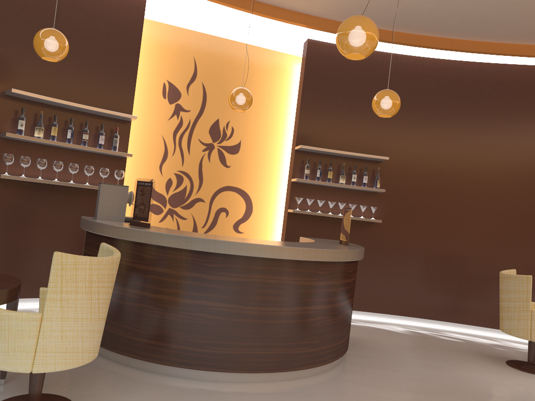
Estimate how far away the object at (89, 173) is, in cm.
526.7
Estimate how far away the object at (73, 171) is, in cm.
517.0
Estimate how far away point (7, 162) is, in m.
4.697
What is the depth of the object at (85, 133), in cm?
522.9
